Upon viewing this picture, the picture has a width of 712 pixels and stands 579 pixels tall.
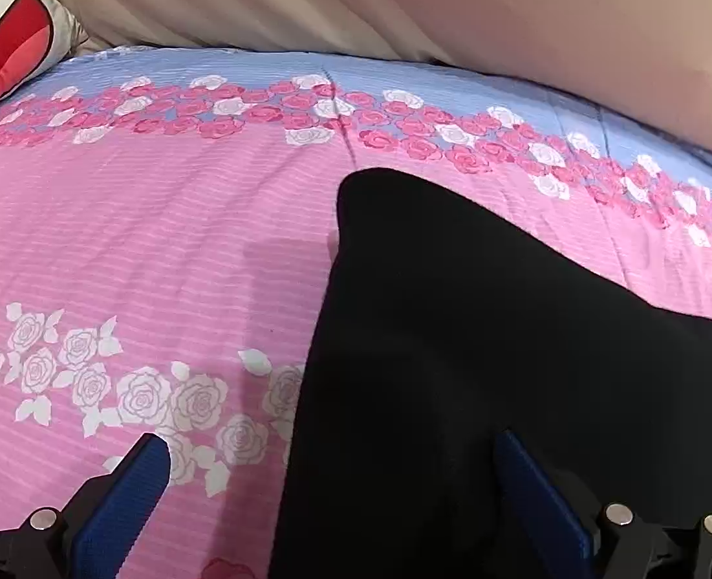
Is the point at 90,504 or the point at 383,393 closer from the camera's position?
the point at 90,504

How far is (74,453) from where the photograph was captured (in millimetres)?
112

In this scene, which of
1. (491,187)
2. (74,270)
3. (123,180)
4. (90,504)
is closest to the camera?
(90,504)

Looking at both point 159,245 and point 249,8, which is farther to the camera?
point 249,8

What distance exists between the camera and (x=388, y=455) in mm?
122

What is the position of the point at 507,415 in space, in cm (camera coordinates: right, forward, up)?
(5.5, 13.1, -4.4)

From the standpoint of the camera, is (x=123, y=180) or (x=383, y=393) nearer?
(x=383, y=393)

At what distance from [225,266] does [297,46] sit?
318 millimetres

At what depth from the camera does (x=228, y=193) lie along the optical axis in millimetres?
212

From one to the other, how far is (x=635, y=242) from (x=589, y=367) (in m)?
0.170

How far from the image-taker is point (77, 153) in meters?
0.234

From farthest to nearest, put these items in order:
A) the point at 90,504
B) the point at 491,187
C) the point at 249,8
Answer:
the point at 249,8, the point at 491,187, the point at 90,504

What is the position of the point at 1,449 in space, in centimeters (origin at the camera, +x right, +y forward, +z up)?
(-14.5, 10.4, -6.3)

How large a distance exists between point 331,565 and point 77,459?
100 mm

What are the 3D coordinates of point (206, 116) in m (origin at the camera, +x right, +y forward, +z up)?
(-0.113, 0.273, 0.137)

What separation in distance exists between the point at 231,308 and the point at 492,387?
0.360 feet

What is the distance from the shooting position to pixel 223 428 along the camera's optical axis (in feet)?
0.425

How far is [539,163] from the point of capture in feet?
0.944

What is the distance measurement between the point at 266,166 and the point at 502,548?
0.230 meters

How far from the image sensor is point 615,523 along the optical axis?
0.063m

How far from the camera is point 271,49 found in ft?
1.235

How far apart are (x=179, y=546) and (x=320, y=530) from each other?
4.8 cm

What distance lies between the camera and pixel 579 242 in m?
0.231
